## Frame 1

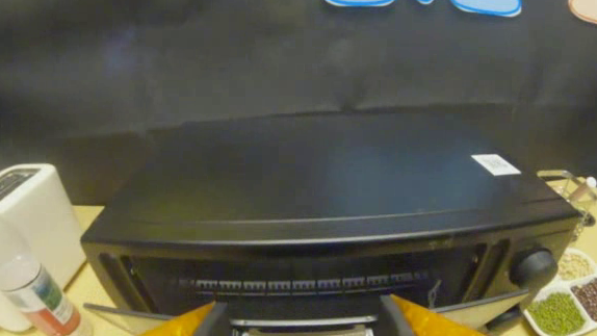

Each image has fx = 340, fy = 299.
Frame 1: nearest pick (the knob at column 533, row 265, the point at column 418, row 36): The knob at column 533, row 265.
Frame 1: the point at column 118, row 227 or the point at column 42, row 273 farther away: The point at column 42, row 273.
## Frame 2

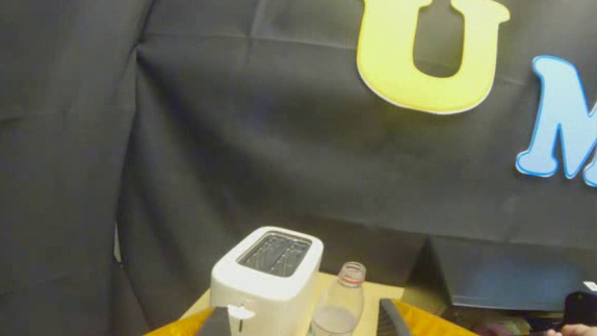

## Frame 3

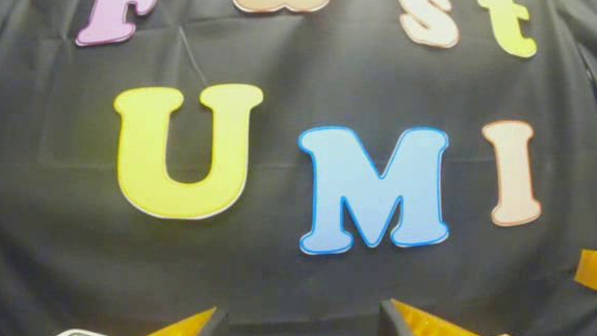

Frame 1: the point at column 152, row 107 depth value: 51 cm.
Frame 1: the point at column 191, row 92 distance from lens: 51 cm.
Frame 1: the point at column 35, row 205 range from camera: 34 cm.
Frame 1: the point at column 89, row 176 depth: 57 cm.
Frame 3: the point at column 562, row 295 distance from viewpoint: 81 cm.
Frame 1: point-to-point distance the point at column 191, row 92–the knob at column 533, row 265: 52 cm.
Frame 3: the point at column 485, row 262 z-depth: 80 cm.
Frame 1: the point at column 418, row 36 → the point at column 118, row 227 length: 50 cm.
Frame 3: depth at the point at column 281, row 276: 76 cm.
